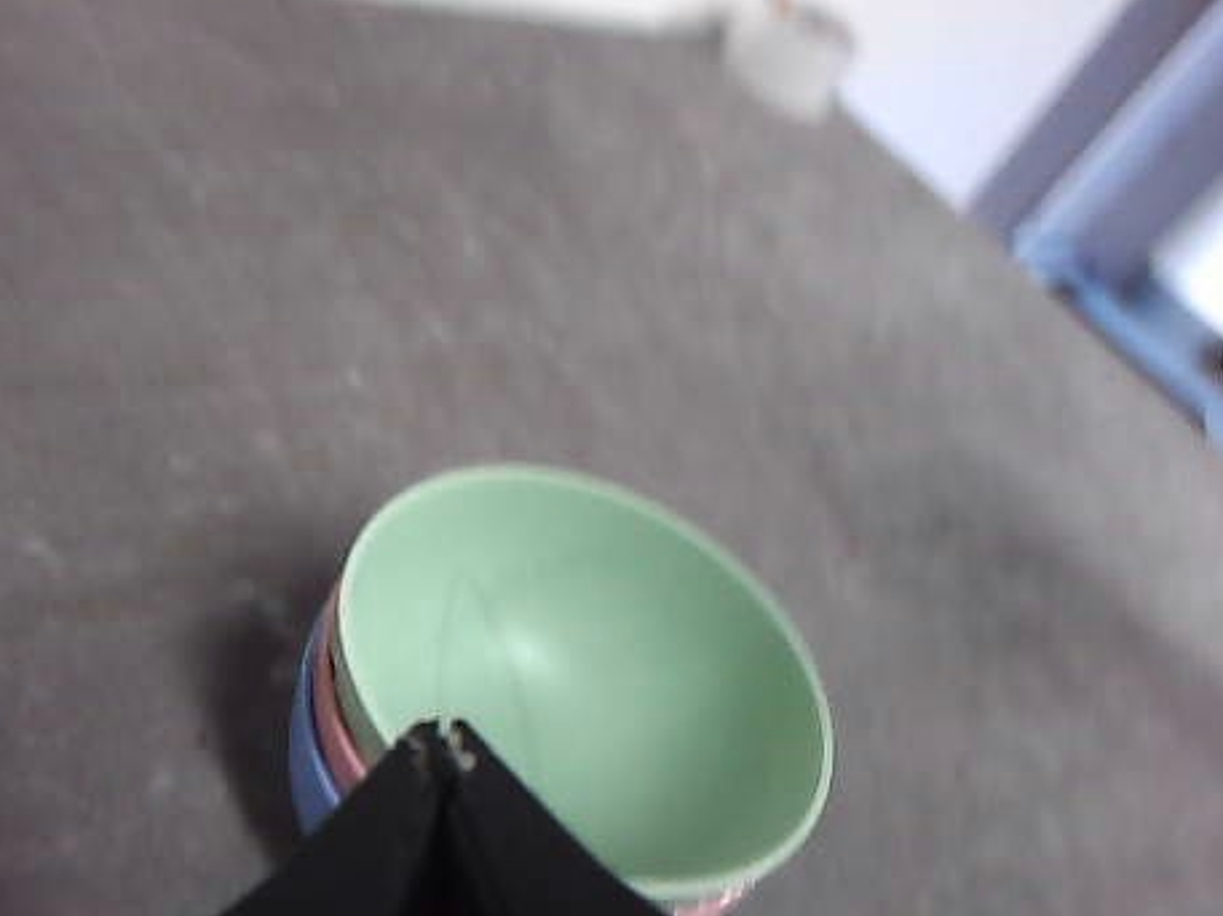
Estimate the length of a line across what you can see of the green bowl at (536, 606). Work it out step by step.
Physical size ≈ 15.1 cm
Edges: (351, 552), (826, 785)
Size in the image = √((826 − 351)² + (785 − 552)²) = 529 px
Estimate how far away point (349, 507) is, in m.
0.514
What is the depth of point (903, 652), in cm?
59.7
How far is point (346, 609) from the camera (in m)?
0.327
